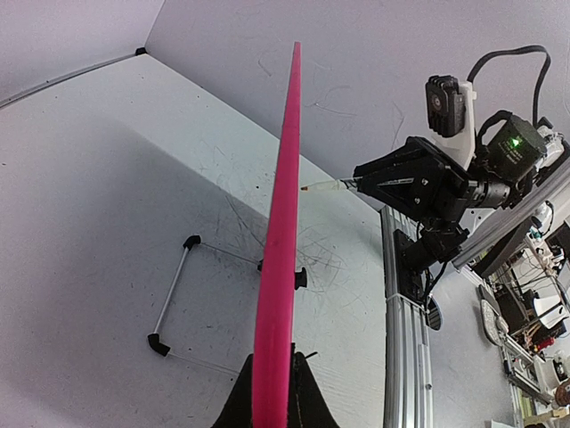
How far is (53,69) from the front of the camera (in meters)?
0.405

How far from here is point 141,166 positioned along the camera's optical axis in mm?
402

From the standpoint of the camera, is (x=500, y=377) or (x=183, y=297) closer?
(x=183, y=297)

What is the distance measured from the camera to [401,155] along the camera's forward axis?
0.909 ft

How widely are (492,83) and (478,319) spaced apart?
2.051ft

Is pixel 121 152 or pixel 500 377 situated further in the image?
pixel 500 377

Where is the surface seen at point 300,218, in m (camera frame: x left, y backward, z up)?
(-0.041, -0.535, -0.017)

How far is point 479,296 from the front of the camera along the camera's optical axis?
78.9cm

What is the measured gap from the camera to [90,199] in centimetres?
32.0

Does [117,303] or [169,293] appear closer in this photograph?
[117,303]

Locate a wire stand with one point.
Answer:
(173, 289)

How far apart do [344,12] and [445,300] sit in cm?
69.4

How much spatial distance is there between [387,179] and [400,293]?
1.139ft

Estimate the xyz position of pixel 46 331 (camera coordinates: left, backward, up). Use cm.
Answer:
(21.0, -20.5, -11.1)

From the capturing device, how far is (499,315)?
0.761 meters

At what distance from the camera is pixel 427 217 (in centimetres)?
27.7

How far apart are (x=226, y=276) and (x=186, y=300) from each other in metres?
0.066

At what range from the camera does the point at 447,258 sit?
52.4 centimetres
